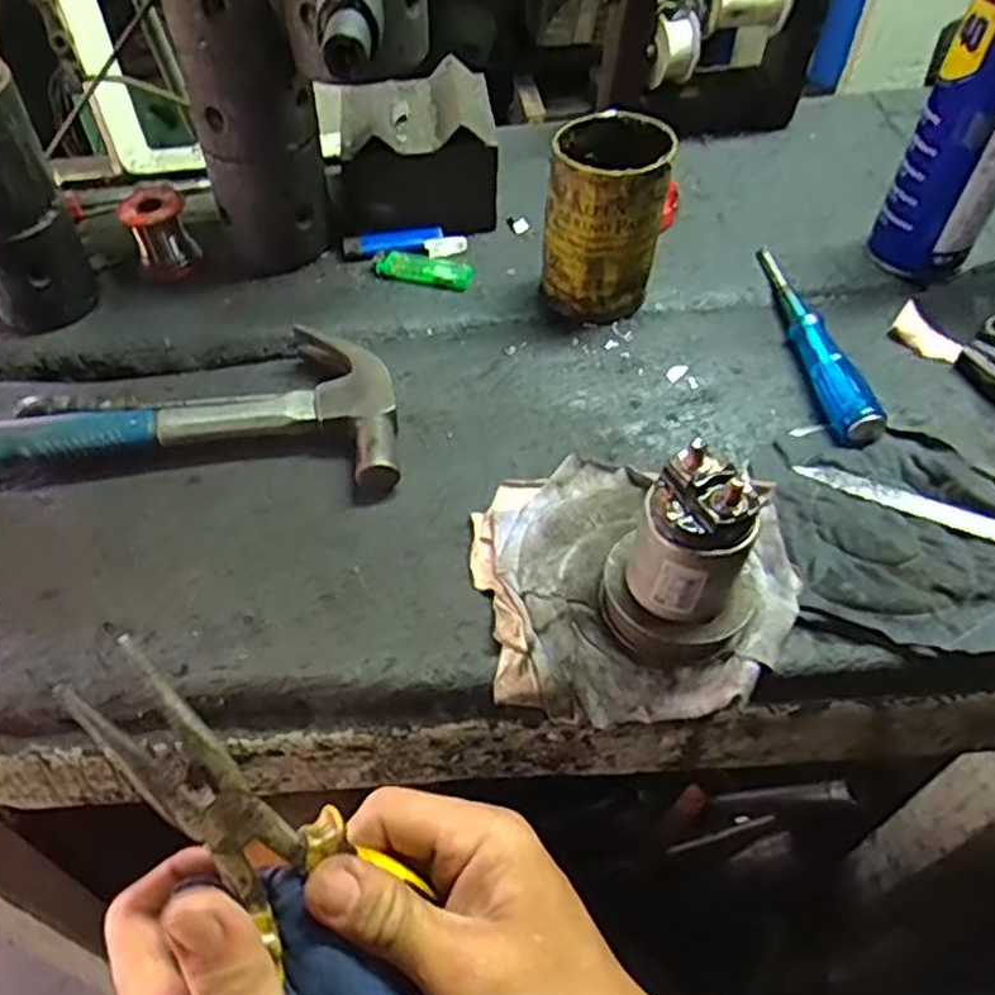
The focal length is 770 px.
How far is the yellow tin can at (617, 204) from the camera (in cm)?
52.8
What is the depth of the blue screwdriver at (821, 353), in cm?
50.7
